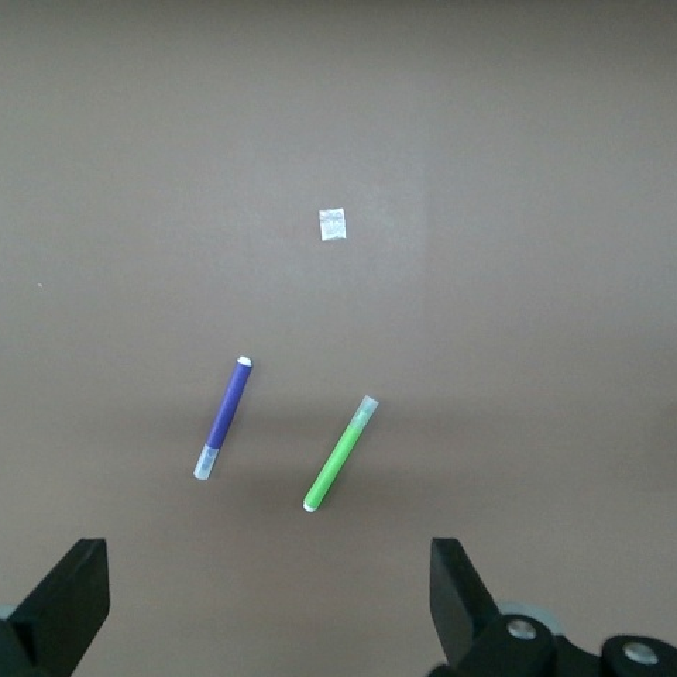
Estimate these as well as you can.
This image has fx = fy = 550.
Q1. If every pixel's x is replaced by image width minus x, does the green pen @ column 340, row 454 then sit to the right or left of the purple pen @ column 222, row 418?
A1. Left.

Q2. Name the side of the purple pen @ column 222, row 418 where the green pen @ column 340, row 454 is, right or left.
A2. Right.

